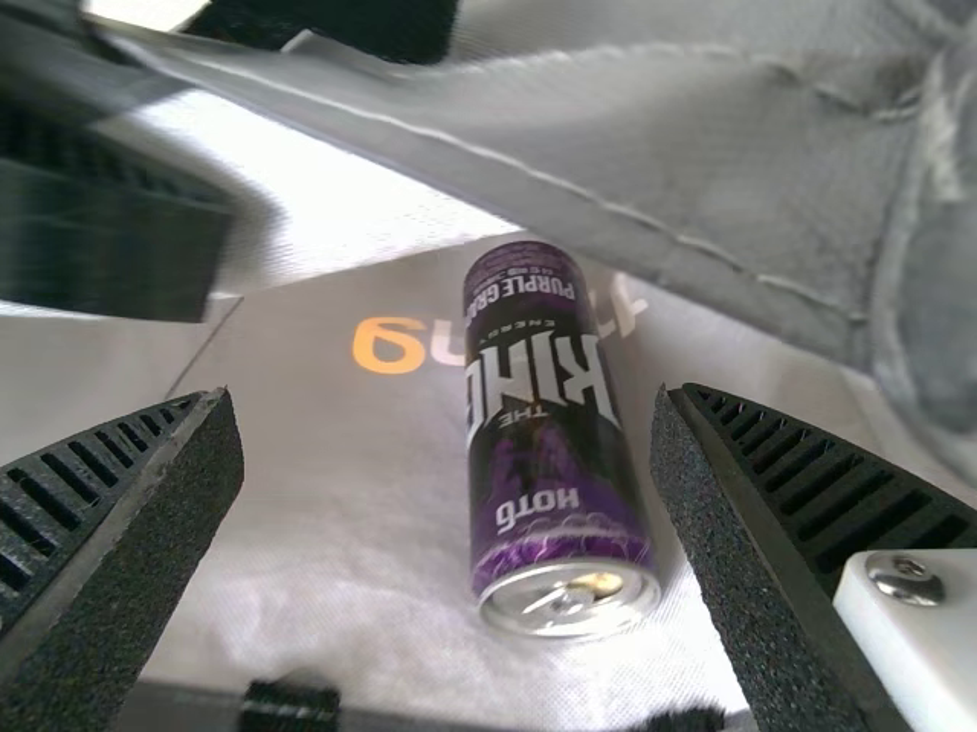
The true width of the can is 5.7 cm.
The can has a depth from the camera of 20.2 cm.
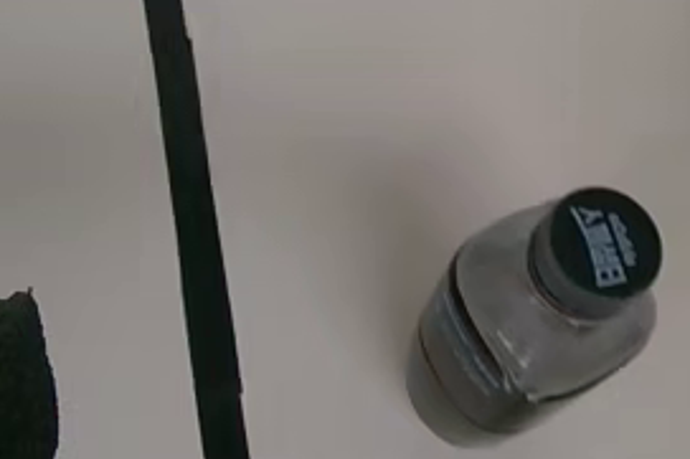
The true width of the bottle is 6.6 cm.
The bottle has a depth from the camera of 32.6 cm.
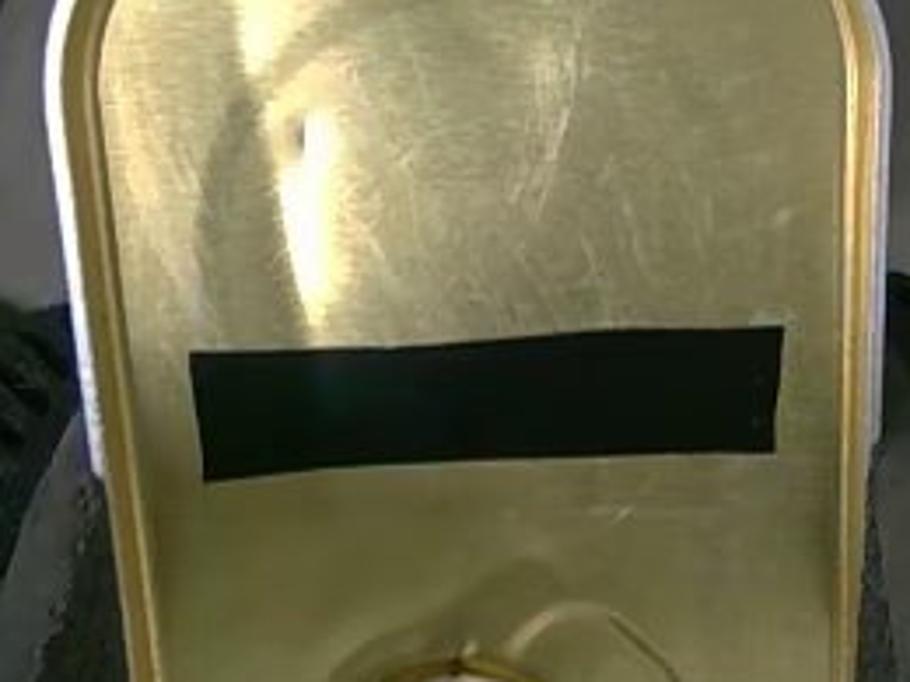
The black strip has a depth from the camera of 9.5 cm.
